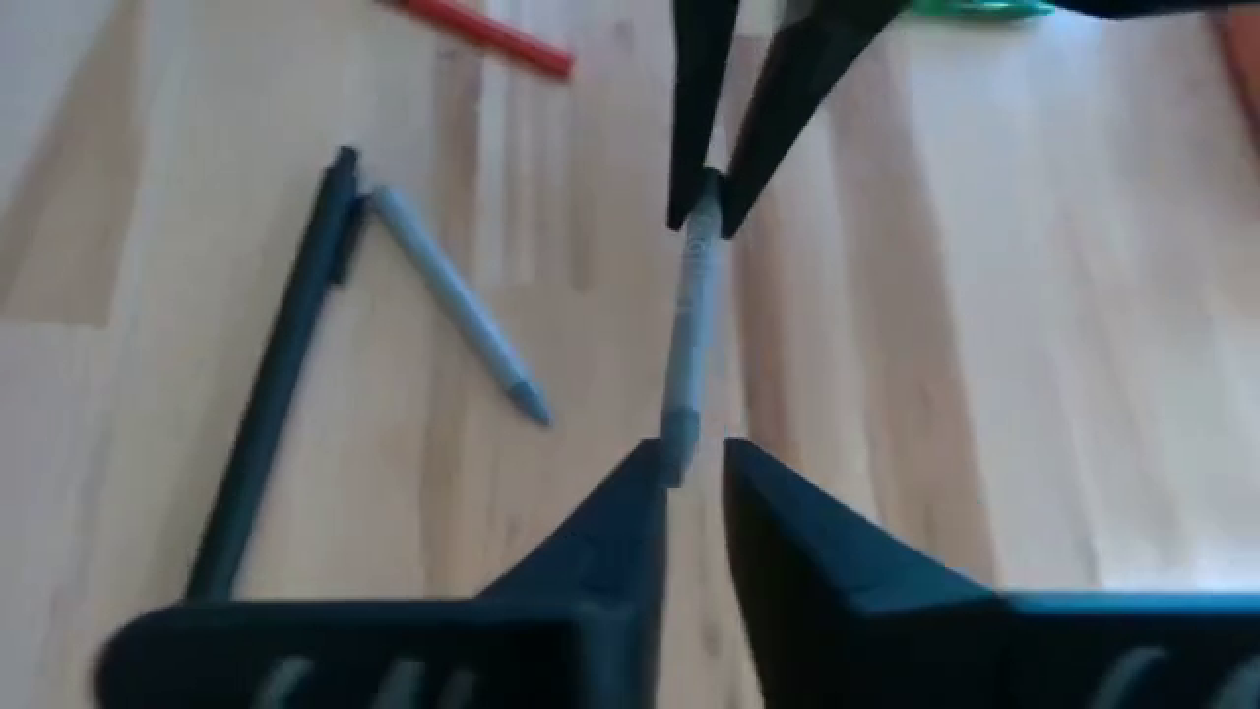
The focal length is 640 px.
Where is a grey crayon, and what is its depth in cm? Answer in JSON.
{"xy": [390, 205], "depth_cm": 19.2}
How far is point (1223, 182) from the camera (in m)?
0.296
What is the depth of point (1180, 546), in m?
0.233
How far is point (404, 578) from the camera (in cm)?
16.8
